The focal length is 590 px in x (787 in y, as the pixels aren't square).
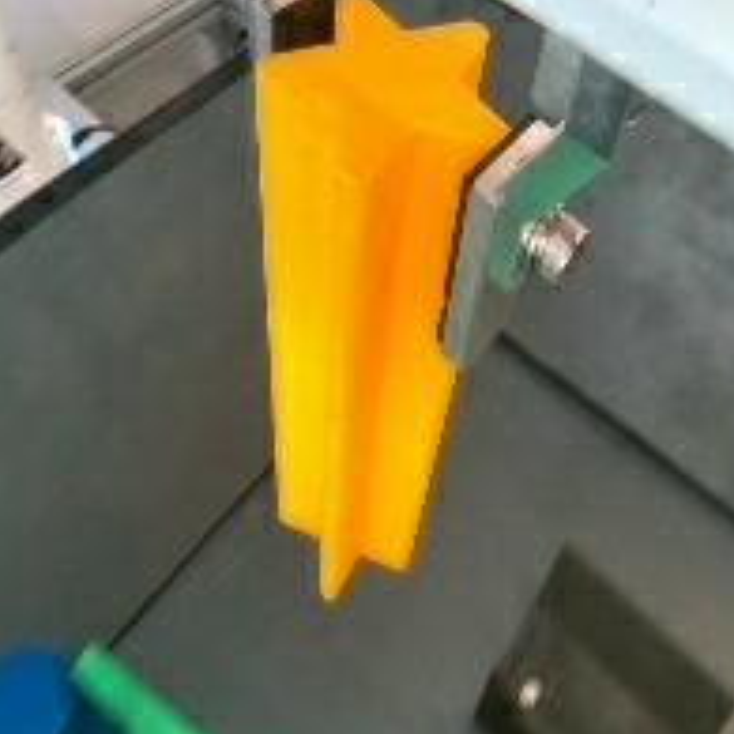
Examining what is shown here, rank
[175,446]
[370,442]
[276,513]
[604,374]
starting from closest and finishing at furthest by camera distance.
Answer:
[370,442]
[175,446]
[276,513]
[604,374]

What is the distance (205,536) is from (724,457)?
0.402 m

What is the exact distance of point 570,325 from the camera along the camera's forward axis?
1.698 feet

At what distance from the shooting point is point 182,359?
17.23 inches

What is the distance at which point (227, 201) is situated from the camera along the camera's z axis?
459 mm

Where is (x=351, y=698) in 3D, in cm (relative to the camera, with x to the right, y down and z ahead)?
(-1.1, 16.9, 40.1)

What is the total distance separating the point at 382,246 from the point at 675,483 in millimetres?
432

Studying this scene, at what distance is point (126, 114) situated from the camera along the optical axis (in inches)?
35.65

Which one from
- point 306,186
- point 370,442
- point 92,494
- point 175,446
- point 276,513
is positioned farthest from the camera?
point 276,513

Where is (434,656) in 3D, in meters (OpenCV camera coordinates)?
(0.047, 0.152, 0.415)

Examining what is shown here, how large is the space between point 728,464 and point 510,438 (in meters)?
0.163

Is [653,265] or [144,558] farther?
[653,265]

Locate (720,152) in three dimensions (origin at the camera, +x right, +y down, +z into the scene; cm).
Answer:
(27.7, -12.7, 46.9)

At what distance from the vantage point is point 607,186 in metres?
0.507

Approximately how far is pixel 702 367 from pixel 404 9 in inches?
14.03

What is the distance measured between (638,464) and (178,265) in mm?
385

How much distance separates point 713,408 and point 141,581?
445 mm

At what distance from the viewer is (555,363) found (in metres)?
0.522

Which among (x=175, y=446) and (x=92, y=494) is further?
(x=175, y=446)

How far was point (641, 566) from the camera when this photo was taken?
0.449 metres

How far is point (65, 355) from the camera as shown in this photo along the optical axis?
393 millimetres

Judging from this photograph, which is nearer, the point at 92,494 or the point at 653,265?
the point at 92,494

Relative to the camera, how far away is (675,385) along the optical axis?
479mm
